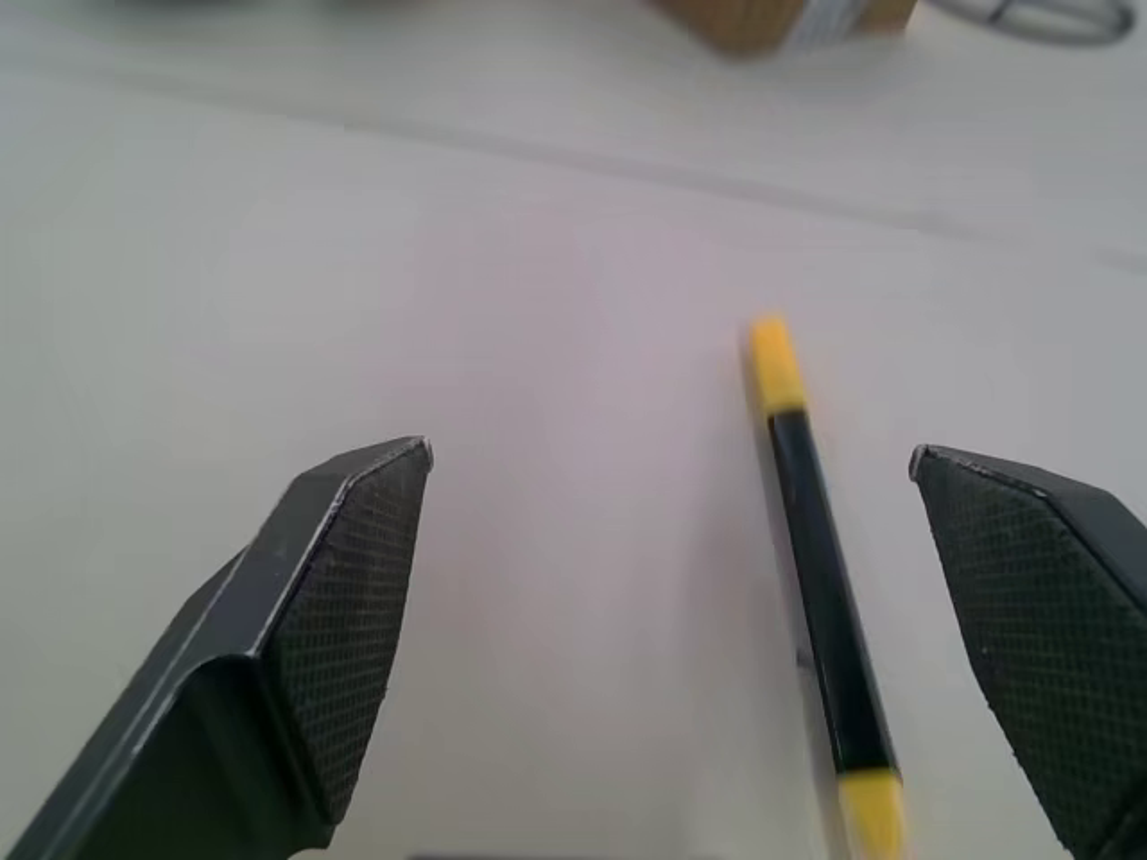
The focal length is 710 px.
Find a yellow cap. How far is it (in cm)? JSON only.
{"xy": [771, 348], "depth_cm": 20.2}
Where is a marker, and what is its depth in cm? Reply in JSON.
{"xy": [866, 771], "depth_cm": 13.2}
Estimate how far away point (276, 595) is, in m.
0.06
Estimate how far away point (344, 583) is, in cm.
7.1
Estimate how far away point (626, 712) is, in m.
0.14
